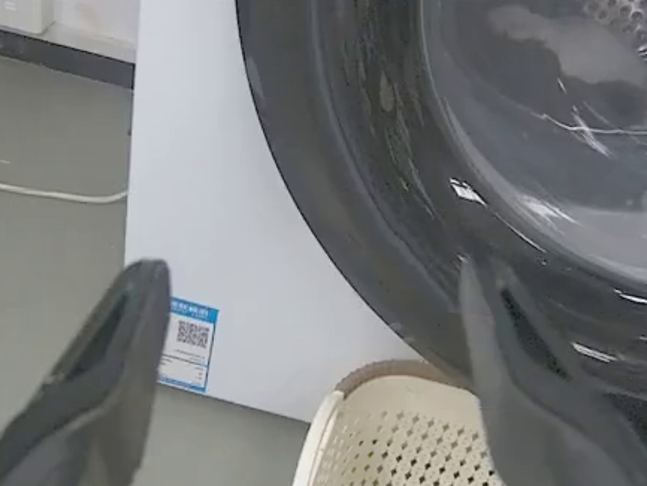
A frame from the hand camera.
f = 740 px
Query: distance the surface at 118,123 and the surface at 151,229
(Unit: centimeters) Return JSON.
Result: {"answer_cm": 54.1}
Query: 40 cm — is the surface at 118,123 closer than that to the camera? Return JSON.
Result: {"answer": false}
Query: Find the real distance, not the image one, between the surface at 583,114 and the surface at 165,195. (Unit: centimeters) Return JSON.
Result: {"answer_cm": 29.4}
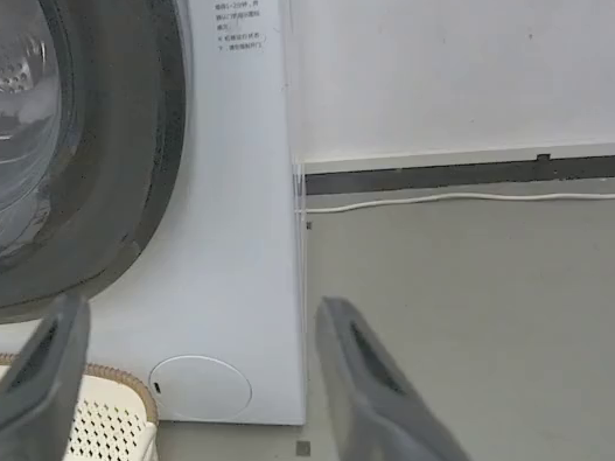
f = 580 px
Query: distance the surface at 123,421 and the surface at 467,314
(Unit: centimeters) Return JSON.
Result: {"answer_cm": 48.6}
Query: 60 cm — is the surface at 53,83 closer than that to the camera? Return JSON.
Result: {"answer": true}
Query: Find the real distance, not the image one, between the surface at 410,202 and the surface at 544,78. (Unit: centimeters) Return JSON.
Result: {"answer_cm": 26.9}
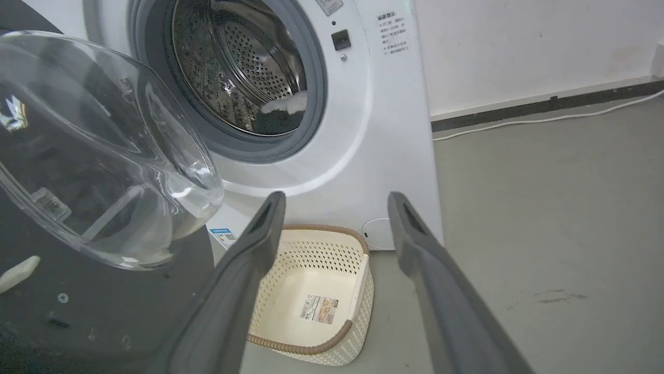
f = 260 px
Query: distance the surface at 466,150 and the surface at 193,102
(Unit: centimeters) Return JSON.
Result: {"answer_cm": 78.0}
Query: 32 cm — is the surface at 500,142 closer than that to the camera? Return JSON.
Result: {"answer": false}
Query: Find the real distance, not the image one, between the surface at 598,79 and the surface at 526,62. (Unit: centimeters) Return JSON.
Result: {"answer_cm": 22.3}
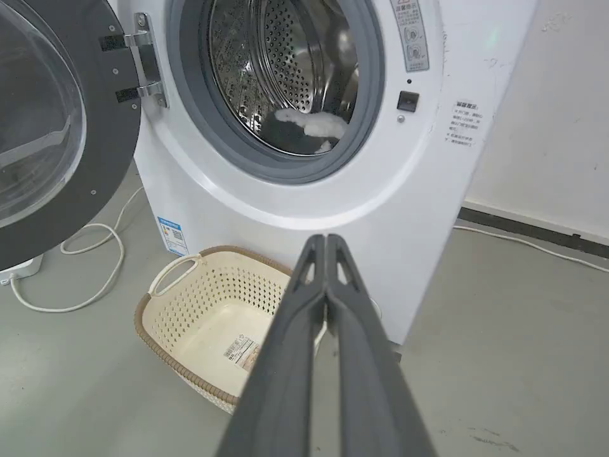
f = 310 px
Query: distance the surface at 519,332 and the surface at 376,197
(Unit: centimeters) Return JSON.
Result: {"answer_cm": 50.7}
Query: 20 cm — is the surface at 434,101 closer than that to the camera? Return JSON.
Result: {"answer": false}
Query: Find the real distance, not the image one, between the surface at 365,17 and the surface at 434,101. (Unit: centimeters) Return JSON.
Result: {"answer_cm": 11.9}
